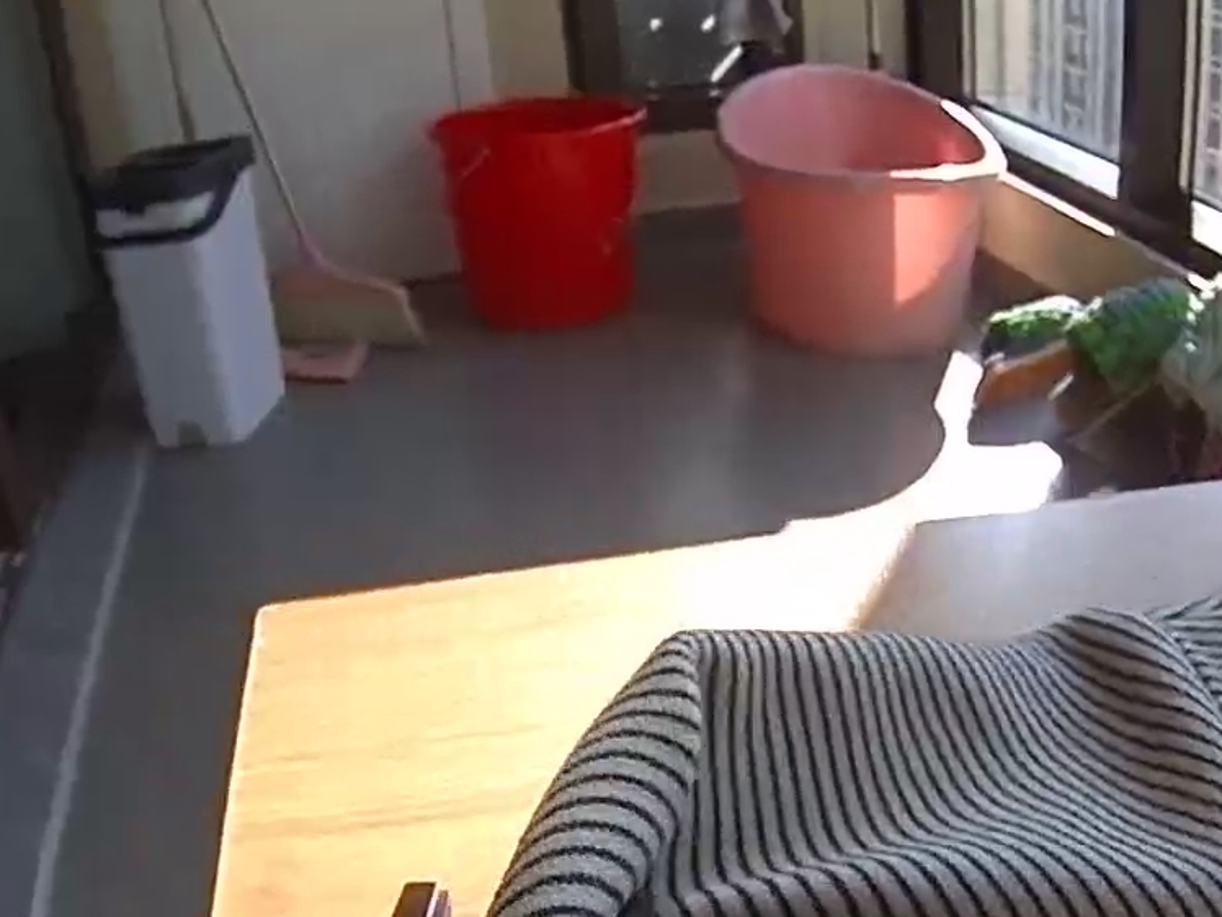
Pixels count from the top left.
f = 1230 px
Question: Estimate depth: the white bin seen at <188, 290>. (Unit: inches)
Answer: 59.1 inches

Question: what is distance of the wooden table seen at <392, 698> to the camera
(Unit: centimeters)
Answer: 27.8 centimeters

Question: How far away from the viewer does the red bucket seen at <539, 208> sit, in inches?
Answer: 68.5 inches

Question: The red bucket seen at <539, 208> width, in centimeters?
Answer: 27.9 centimeters

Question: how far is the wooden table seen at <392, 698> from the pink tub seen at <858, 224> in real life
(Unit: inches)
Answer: 58.5 inches

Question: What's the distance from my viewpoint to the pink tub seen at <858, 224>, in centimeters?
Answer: 156.0 centimeters

